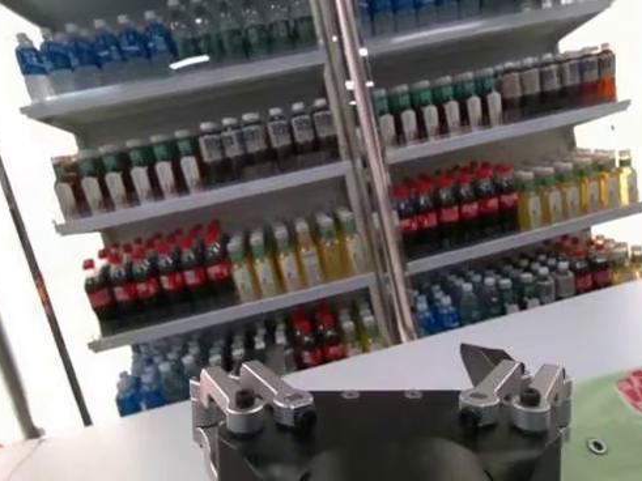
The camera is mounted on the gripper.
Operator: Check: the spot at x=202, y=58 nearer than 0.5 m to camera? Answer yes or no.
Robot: no
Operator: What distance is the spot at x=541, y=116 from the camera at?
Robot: ~1.37 m
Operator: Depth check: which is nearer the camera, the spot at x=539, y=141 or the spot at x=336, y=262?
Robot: the spot at x=336, y=262
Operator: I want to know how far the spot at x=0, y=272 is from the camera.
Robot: ~1.85 m
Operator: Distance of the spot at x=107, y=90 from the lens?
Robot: ~1.25 m
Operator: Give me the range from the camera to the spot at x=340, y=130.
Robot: ~1.34 m
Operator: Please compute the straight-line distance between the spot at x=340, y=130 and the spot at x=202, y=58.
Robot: ~0.45 m
